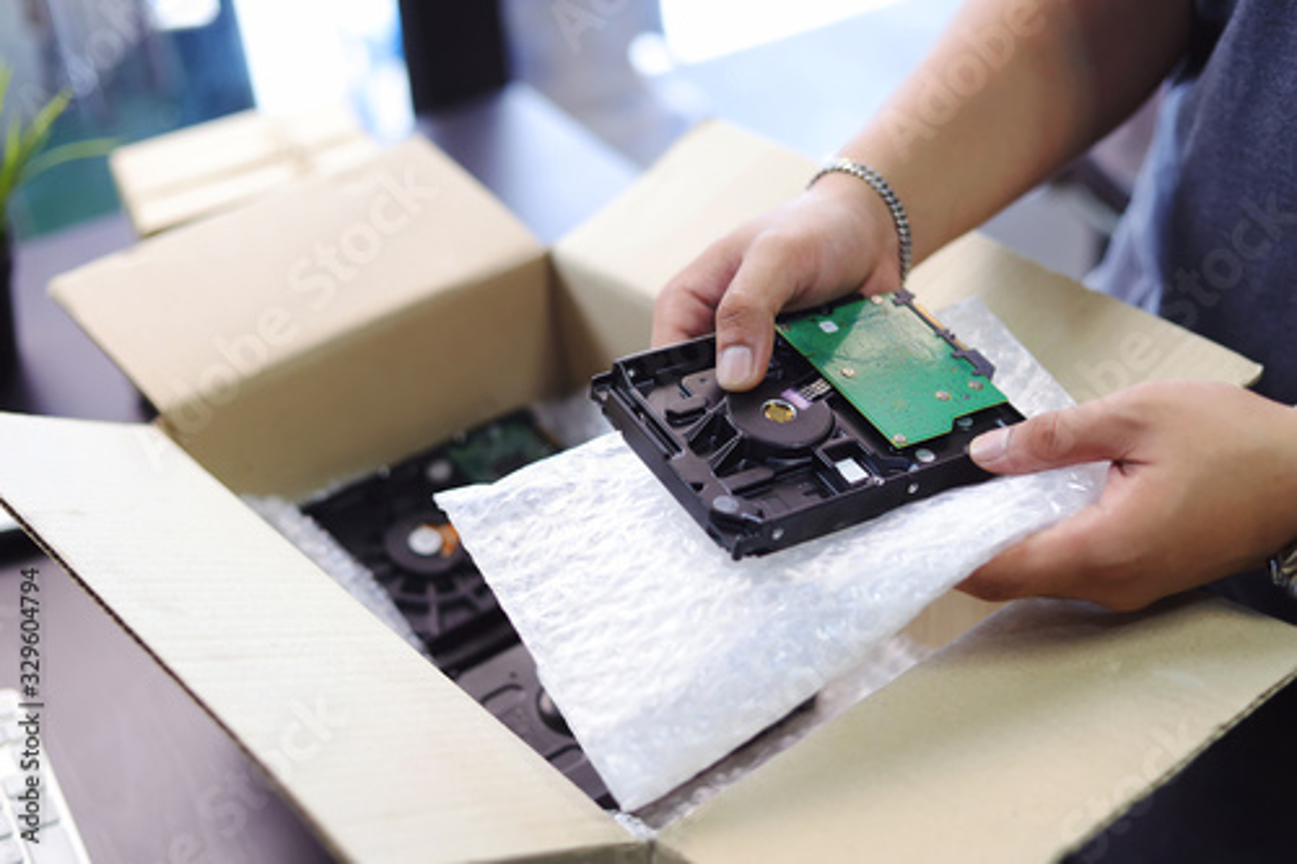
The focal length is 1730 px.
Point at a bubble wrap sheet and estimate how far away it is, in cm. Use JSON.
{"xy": [714, 613], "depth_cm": 70.7}
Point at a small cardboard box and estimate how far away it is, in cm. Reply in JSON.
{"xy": [232, 164], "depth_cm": 109.5}
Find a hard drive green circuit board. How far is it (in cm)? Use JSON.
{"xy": [896, 364], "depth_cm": 77.8}
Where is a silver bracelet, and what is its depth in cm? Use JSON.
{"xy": [885, 198], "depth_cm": 87.3}
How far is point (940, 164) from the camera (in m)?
0.89
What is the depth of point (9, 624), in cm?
84.6
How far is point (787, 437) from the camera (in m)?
0.74
